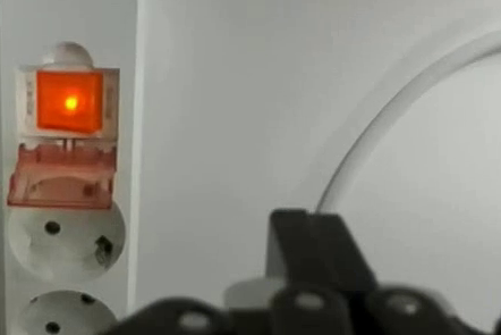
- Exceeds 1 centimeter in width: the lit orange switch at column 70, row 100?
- Yes
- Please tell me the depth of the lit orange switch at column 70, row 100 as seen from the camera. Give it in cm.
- ~28 centimeters
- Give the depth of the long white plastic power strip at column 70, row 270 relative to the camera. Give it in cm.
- ~30 centimeters
